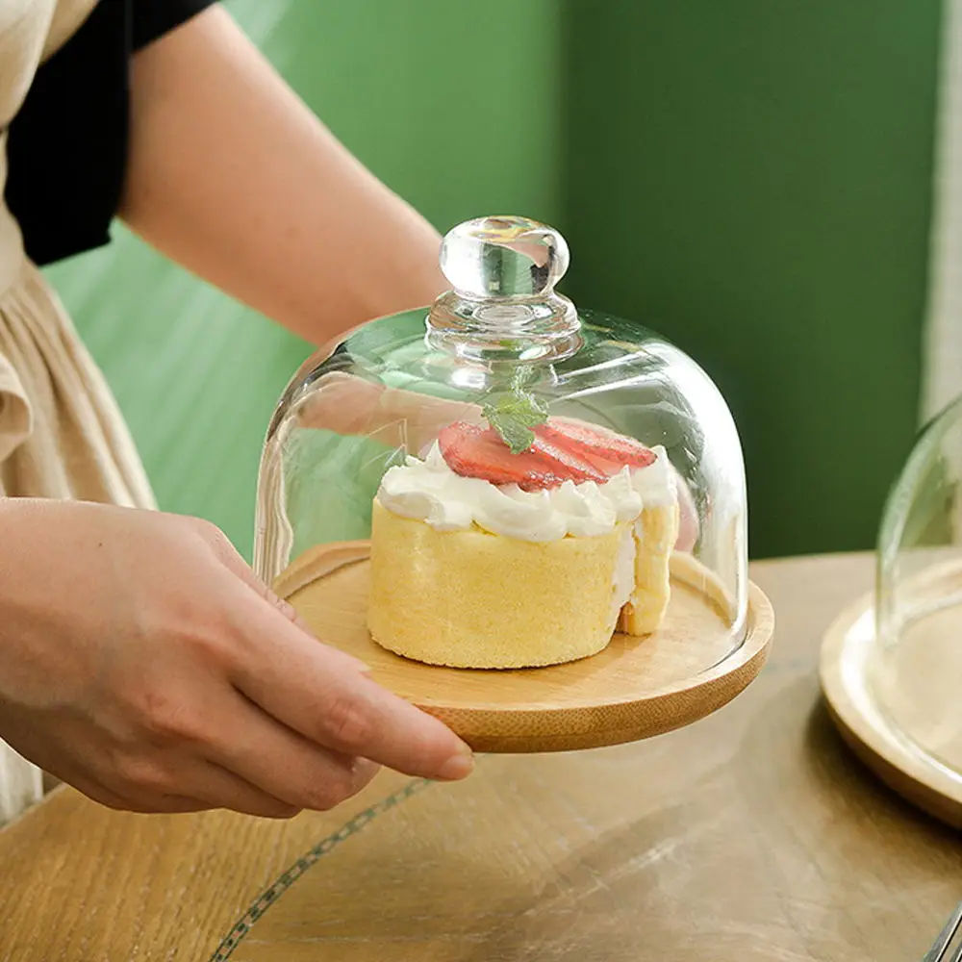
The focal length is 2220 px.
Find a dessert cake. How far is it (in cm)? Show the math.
Pixel: (520, 547)
Edge pixels: (373, 582), (676, 510)
Size in pixels = √((676 − 373)² + (582 − 510)²) = 311 px
Physical size ≈ 10.1 cm
Distance = focal length × physical size ÷ size in pixels = 2220 × 10.1 ÷ 311 = 72.1 cm
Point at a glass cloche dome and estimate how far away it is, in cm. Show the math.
Pixel: (516, 491)
Edge pixels: (300, 371), (770, 633)
Size in pixels = √((770 − 300)² + (633 − 371)²) = 538 px
Physical size ≈ 18.1 cm
Distance = focal length × physical size ÷ size in pixels = 2220 × 18.1 ÷ 538 = 74.7 cm
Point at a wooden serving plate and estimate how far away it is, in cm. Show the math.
Pixel: (555, 691)
Edge pixels: (278, 594), (747, 683)
Size in pixels = √((747 − 278)² + (683 − 594)²) = 477 px
Physical size ≈ 15.3 cm
Distance = focal length × physical size ÷ size in pixels = 2220 × 15.3 ÷ 477 = 71.2 cm
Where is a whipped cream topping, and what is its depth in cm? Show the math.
Pixel: (521, 506)
Edge pixels: (377, 497), (671, 500)
Size in pixels = √((671 − 377)² + (500 − 497)²) = 294 px
Physical size ≈ 9.5 cm
Distance = focal length × physical size ÷ size in pixels = 2220 × 9.5 ÷ 294 = 71.7 cm
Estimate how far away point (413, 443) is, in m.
0.748
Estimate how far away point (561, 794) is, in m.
0.840
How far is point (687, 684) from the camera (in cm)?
69.5
